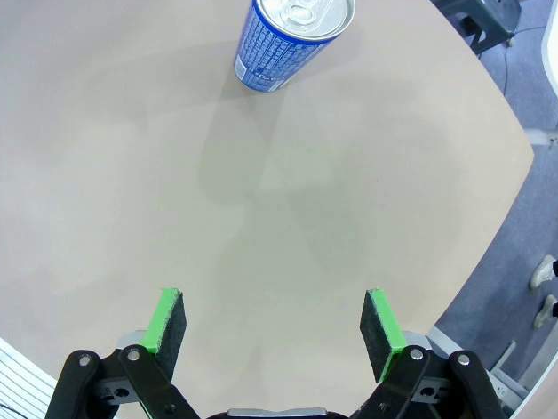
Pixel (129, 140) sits 24.8 cm from the camera.
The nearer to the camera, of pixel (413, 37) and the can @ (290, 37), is the can @ (290, 37).
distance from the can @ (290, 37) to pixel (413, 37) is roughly 21.8 cm
